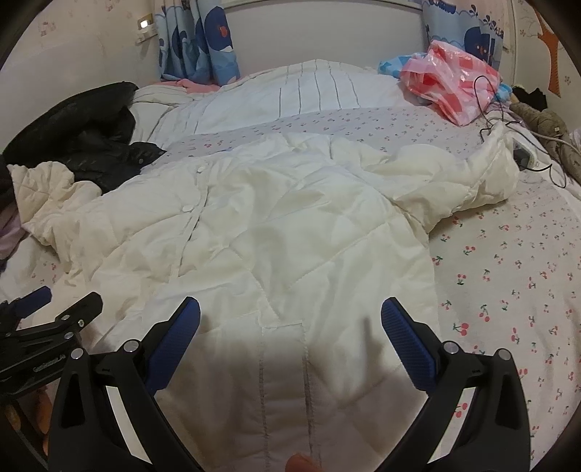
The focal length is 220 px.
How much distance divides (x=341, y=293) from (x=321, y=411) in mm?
84

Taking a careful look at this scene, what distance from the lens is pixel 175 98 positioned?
2.140ft

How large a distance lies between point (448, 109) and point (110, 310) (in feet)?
2.574

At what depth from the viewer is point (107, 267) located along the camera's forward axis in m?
0.188

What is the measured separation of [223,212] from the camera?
0.784 ft

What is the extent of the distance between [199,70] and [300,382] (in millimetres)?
1053

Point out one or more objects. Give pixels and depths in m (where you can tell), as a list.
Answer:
- cherry-print sheet [508, 276]
- large cream quilted coat [276, 232]: 0.178 m
- pink plastic bag [454, 80]

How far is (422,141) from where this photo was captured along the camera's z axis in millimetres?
359

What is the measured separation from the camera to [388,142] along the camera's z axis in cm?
35.8

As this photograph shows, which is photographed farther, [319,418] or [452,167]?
[452,167]

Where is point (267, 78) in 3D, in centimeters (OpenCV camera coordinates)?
(-7.8, -59.1, 68.5)

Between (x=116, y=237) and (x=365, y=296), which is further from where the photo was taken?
(x=116, y=237)

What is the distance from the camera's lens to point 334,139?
0.338 m

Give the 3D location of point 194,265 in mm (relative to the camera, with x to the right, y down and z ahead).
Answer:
(-92, 29, 205)

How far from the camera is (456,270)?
0.584 feet

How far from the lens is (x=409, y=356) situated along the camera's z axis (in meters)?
0.075

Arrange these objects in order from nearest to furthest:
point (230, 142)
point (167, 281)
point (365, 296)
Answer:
1. point (365, 296)
2. point (167, 281)
3. point (230, 142)

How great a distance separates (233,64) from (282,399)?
3.415 ft
